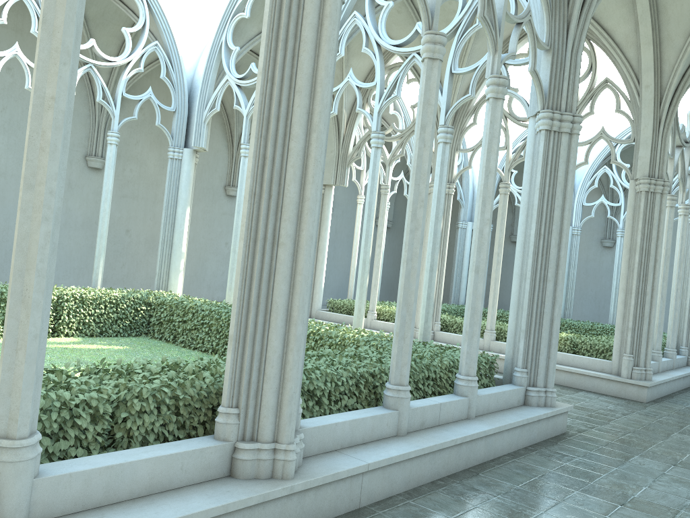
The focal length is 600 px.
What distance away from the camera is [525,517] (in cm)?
474

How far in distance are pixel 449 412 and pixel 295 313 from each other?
2743 mm

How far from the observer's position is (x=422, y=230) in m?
5.50

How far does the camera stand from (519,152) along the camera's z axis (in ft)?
42.9

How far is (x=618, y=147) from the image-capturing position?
19802mm

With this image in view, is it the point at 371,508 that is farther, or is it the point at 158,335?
the point at 158,335

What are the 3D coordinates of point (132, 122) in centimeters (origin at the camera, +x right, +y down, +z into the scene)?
(-598, -384, 1681)

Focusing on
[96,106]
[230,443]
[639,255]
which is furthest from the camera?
[96,106]

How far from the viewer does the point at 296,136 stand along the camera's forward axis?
407cm

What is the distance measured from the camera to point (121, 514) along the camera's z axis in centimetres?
325

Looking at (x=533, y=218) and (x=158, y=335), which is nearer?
(x=533, y=218)

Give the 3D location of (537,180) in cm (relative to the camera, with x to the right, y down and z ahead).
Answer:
(243, -99, 754)

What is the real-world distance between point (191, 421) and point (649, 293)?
954 centimetres

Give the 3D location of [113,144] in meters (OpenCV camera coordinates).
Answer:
(-4.66, -2.31, 12.03)

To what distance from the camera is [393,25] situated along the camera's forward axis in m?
13.6

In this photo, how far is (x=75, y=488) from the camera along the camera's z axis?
3.19 meters

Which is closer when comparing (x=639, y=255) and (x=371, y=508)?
(x=371, y=508)

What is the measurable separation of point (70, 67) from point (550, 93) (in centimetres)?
617

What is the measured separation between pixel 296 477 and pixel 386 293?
2231 cm

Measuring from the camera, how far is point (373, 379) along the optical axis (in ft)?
19.2

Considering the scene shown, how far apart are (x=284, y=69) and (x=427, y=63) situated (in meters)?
1.91

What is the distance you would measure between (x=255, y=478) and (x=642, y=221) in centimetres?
954

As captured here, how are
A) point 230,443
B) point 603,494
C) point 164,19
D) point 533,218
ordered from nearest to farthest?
point 230,443
point 603,494
point 533,218
point 164,19
